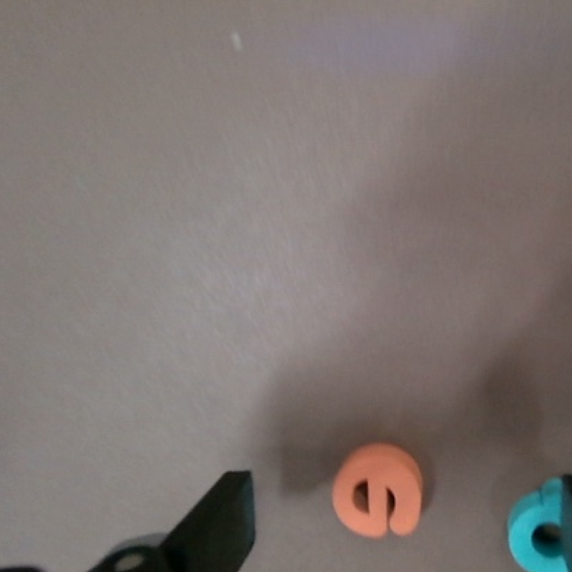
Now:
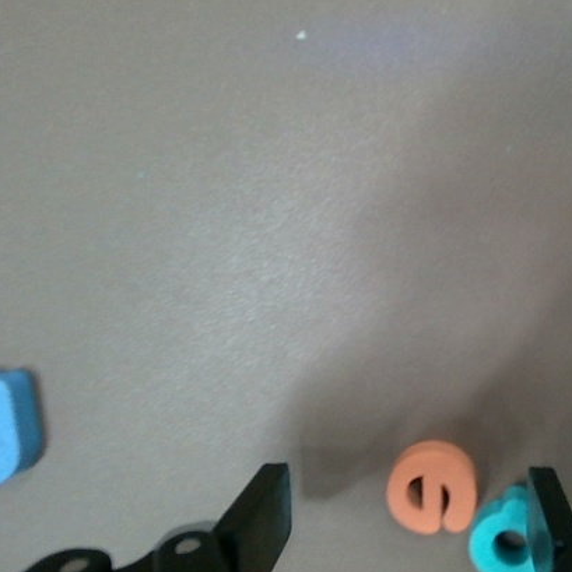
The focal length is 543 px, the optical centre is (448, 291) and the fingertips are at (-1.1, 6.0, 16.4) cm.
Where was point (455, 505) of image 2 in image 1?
[400, 508]
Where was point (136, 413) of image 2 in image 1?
[82, 421]
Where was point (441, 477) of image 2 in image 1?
[386, 481]
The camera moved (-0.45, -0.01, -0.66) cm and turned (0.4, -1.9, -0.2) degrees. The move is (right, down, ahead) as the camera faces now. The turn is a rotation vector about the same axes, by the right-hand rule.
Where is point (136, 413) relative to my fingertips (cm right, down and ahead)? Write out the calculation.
In image 1: (82, 421)
Lens distortion: small
Without the rotation = (82, 421) rotated by (-0.4, 1.9, 0.2) degrees = (107, 421)
Parallax in x = 107 - 136 = -29 px
Pixels from centre = 107 - 448 = -341 px
Depth = (focal length * move right - pixels from centre * move ahead) / parallax = (543 * (-0.45) - (-341) * (-0.66)) / (-29) = (-244.35 - 225.06) / (-29) = -469.41 / (-29) = 16.2 cm
Right of the camera = (x - centre x) * depth / focal length = (136 - 448) * 16.2 / 543 = -9.3 cm
Down from the camera = (y - centre y) * depth / focal length = (413 - 291) * 16.2 / 543 = 3.6 cm
Offset = (right, down, depth) - fingertips = (-9.3, 3.6, 16.2) - (-1.1, 6.0, 16.4) = (-8.2, -2.4, -0.2) cm
Between the fingers? no
